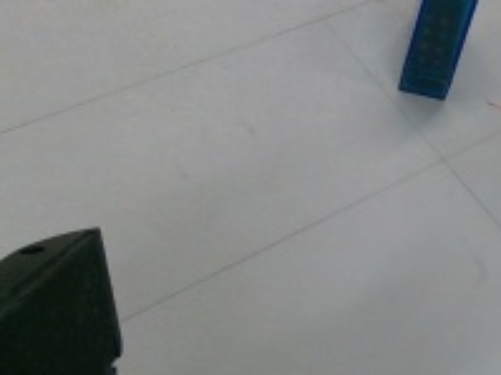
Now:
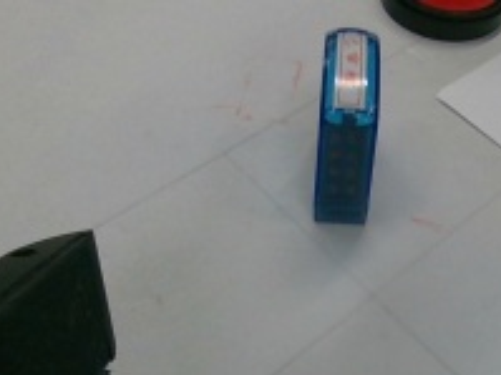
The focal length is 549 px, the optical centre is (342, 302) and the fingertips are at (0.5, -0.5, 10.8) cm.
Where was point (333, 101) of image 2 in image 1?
out of view
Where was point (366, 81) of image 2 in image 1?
out of view
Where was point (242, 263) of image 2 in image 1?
[329, 113]
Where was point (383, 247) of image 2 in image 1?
[459, 122]
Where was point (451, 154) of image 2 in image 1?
out of view
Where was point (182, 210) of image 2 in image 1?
[279, 60]
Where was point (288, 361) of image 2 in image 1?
[360, 199]
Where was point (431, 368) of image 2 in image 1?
[488, 228]
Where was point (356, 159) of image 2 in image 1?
[447, 39]
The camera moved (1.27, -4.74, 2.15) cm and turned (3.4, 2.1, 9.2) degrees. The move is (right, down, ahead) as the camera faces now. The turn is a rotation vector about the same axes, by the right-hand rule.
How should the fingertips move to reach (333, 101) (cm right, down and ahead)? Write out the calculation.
Match in image 1: out of view, so can't triangulate
Depth by eye ≈ 17.9 cm
Right of the camera = (x - centre x) * depth / focal length = (333 - 342) * 17.9 / 549 = -0.3 cm
Down from the camera = (y - centre y) * depth / focal length = (101 - 302) * 17.9 / 549 = -6.6 cm
Offset = (right, down, depth) - fingertips = (-0.3, -6.6, 17.9) - (0.5, -0.5, 10.8) = (-0.8, -6.1, 7.1) cm
Between the fingers? no
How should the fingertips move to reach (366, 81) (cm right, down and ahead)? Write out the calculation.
Match in image 1: out of view, so can't triangulate
Depth by eye ≈ 18.3 cm
Right of the camera = (x - centre x) * depth / focal length = (366 - 342) * 18.3 / 549 = 0.8 cm
Down from the camera = (y - centre y) * depth / focal length = (81 - 302) * 18.3 / 549 = -7.4 cm
Offset = (right, down, depth) - fingertips = (0.8, -7.4, 18.3) - (0.5, -0.5, 10.8) = (0.3, -6.9, 7.5) cm
Between the fingers? no
